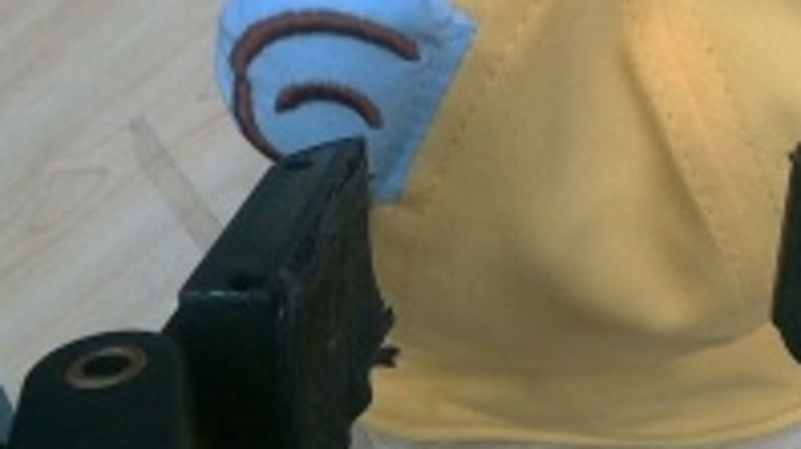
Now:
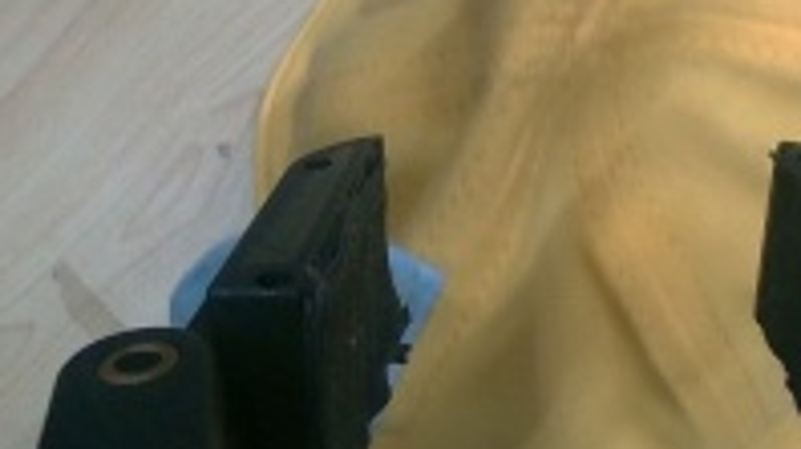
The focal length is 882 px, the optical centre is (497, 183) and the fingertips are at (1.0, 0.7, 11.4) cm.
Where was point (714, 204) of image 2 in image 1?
[756, 19]
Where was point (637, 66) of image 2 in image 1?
out of view
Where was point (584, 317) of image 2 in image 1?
[613, 111]
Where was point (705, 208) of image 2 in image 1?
[747, 23]
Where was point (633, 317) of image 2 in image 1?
[661, 119]
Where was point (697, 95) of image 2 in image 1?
out of view
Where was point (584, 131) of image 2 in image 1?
out of view
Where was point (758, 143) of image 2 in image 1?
out of view
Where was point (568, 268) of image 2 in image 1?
[601, 63]
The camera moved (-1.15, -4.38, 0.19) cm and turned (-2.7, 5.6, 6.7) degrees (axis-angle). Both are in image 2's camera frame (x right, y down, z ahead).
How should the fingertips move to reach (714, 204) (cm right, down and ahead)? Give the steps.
In image 1: (756, 19)
Lens distortion: small
With the camera's turn undone = (756, 19) rotated by (2.7, -5.6, -6.7) degrees = (644, -44)
Parallax in y = -44 − 204 = -248 px
Pixels from centre = -44 − 183 = -227 px
Depth = (focal length × move down − pixels from centre × move ahead) / parallax = (882 × (-4.38) − (-227) × 0.19) / (-248) = (-3863.16 − (-43.13)) / (-248) = -3820.03 / (-248) = 15.4 cm
Right of the camera = (x − centre x) × depth / focal length = (714 − 497) × 15.4 / 882 = 3.8 cm
Down from the camera = (y − centre y) × depth / focal length = (204 − 183) × 15.4 / 882 = 0.4 cm
From the fingertips = (right, down, depth) − fingertips = (3.8, 0.4, 15.4) − (1.0, 0.7, 11.4) = (2.8, -0.3, 4.0) cm
Between the fingers? no
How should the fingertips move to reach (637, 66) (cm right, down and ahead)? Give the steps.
In image 1: out of view, so can't triangulate
Estimated depth ≈ 15.1 cm
Right of the camera = (x − centre x) × depth / focal length = (637 − 497) × 15.1 / 882 = 2.4 cm
Down from the camera = (y − centre y) × depth / focal length = (66 − 183) × 15.1 / 882 = -2.0 cm
From the fingertips = (right, down, depth) − fingertips = (2.4, -2.0, 15.1) − (1.0, 0.7, 11.4) = (1.4, -2.7, 3.7) cm
Between the fingers? no
